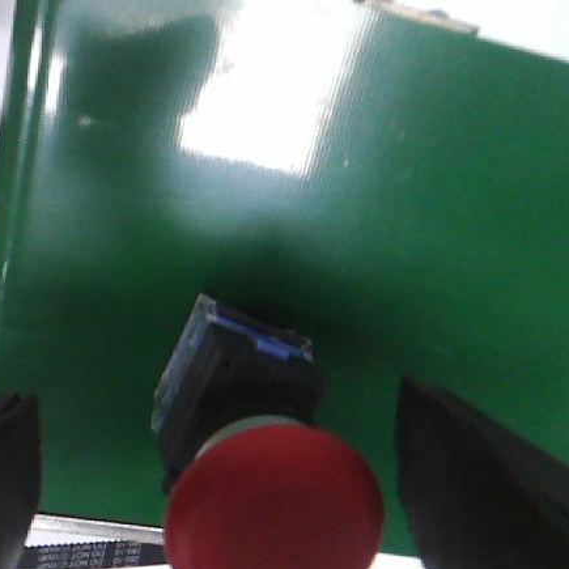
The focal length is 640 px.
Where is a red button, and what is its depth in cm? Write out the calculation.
Location: (275, 516)
Endpoints: (166, 524), (382, 524)
Span in the image = 382 - 166 = 216 px
Real span ≈ 3.7 cm
Distance from the camera = focal length × real span / span in the image = 640 × 3.7 / 216 = 11.0 cm
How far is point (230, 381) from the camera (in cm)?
13.1
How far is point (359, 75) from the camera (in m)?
0.162
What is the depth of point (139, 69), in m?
0.156
